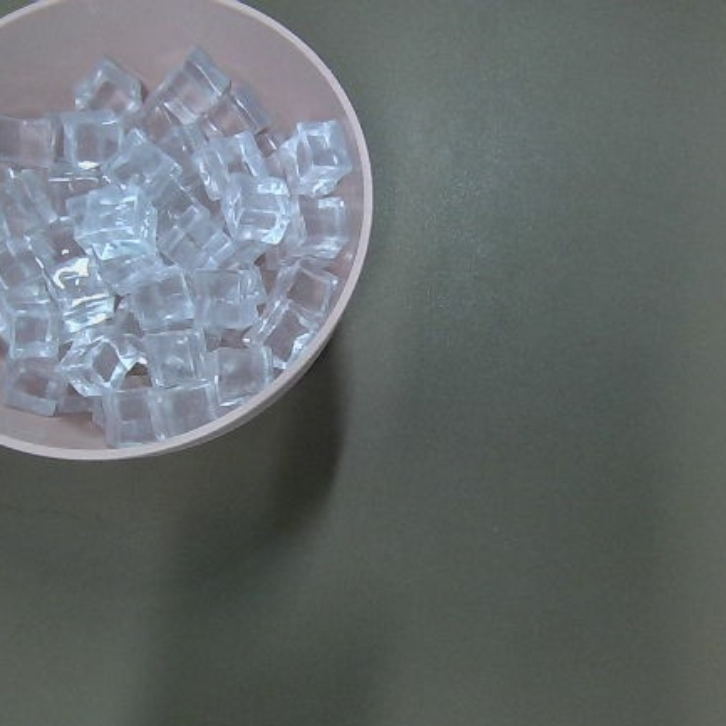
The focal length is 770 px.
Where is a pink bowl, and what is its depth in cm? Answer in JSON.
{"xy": [20, 66], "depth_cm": 33.6}
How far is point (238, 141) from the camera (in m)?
0.34
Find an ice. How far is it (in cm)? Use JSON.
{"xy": [25, 141], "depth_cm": 34.6}
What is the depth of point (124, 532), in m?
0.36
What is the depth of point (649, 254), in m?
0.39
